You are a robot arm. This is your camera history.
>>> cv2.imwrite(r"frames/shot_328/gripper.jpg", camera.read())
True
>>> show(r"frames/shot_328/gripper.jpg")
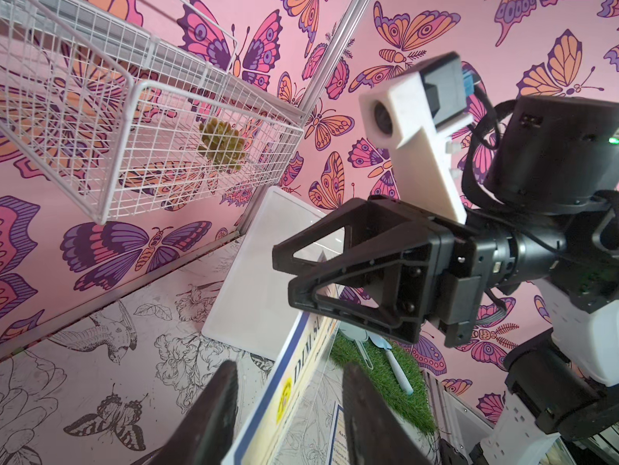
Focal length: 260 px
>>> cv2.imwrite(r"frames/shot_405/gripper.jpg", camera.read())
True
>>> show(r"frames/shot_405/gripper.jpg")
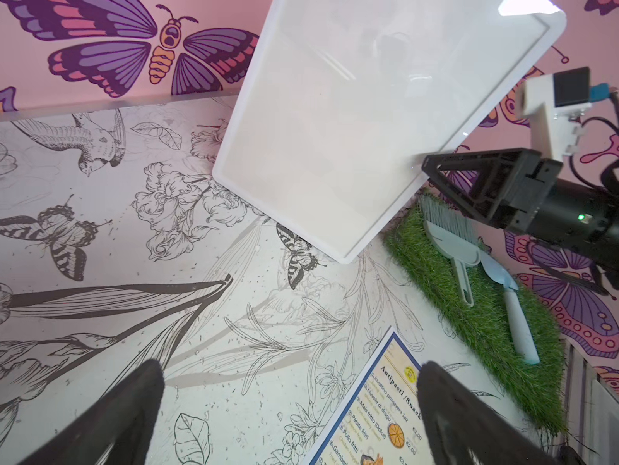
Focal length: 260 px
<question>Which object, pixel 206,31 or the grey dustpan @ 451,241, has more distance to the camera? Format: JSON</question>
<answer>{"result": "grey dustpan @ 451,241"}</answer>
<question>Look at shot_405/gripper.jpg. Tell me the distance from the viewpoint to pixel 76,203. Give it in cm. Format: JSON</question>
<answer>{"result_cm": 26.5}</answer>
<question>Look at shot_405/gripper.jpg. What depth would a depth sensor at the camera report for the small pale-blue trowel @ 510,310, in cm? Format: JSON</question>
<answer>{"result_cm": 43.8}</answer>
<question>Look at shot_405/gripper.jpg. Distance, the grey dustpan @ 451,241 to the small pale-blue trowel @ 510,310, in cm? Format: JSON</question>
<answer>{"result_cm": 12.8}</answer>
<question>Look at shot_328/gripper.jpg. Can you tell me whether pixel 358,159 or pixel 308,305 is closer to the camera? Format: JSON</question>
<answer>{"result": "pixel 308,305"}</answer>
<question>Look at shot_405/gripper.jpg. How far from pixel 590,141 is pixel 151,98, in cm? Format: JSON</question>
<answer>{"result_cm": 67.1}</answer>
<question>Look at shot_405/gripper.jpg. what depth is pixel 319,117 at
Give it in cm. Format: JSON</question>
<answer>{"result_cm": 28.4}</answer>
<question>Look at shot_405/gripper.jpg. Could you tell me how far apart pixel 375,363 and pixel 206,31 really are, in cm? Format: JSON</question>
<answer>{"result_cm": 50.5}</answer>
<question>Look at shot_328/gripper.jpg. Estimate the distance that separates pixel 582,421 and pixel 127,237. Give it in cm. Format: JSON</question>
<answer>{"result_cm": 69.5}</answer>
